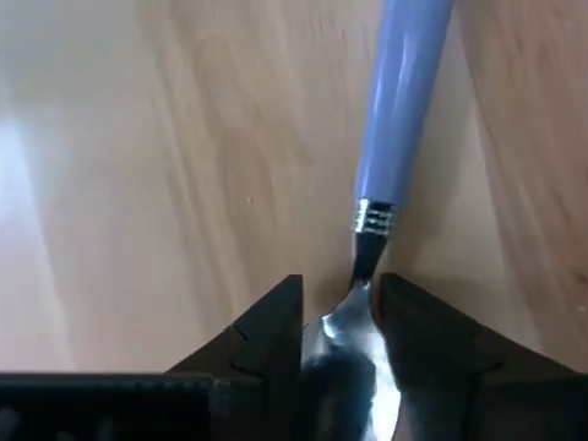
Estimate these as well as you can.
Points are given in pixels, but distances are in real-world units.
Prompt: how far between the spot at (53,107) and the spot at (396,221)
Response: 4.3 inches

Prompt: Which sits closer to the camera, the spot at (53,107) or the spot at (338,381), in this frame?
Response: the spot at (338,381)

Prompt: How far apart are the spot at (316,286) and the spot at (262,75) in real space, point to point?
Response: 2.3 inches

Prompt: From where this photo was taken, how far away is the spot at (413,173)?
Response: 3.7 inches

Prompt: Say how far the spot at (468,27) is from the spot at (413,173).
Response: 1.5 inches

